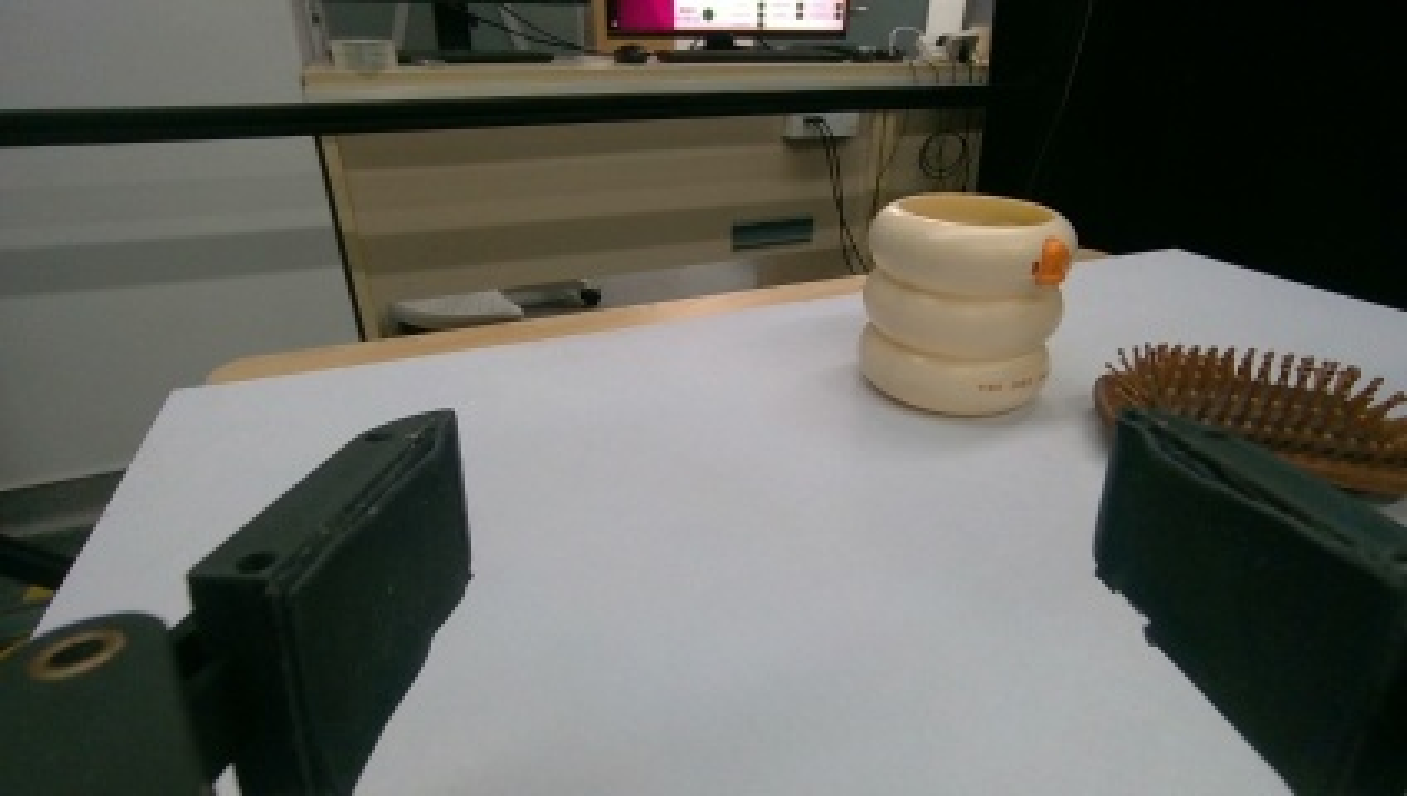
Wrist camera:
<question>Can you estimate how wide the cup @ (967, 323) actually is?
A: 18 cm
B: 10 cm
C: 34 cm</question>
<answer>B: 10 cm</answer>
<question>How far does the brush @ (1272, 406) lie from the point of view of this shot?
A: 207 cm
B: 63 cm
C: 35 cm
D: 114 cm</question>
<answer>C: 35 cm</answer>
